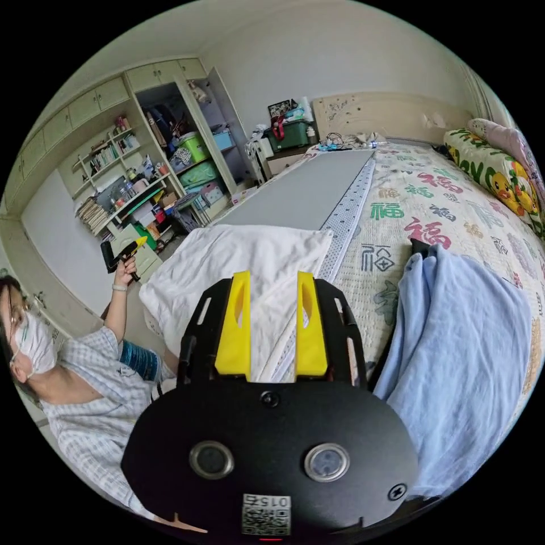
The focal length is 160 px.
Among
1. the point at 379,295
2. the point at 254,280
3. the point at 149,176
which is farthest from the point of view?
the point at 149,176

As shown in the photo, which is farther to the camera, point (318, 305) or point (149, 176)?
point (149, 176)

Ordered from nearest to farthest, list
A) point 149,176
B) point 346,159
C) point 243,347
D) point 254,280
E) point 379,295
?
point 243,347 → point 379,295 → point 254,280 → point 346,159 → point 149,176

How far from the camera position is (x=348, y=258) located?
0.289 m

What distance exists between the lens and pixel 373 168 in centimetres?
56.9

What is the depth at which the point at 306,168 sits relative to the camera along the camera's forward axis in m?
0.823

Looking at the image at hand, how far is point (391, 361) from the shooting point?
14.5cm

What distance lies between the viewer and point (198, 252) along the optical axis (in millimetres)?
433

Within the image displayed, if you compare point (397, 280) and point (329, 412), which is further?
point (397, 280)

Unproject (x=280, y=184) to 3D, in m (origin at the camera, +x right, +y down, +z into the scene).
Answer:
(0.032, -0.447, 0.705)

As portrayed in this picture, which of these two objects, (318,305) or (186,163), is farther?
(186,163)

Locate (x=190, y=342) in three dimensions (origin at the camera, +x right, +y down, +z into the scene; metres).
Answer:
(-0.040, 0.032, 0.068)

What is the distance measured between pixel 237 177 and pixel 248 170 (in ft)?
0.948

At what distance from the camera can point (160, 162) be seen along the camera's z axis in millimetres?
1443

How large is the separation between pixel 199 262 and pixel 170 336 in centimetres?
20.8

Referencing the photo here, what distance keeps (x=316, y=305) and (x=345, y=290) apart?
0.189 metres

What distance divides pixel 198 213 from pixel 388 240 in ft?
7.566

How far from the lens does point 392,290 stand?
0.213 metres

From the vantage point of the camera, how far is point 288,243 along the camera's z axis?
33.7 centimetres

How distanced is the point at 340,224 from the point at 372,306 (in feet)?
0.717

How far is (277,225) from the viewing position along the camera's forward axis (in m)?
0.414

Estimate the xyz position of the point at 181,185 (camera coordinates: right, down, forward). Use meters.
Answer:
(-1.223, -1.213, 1.718)

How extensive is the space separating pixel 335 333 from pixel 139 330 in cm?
174.2
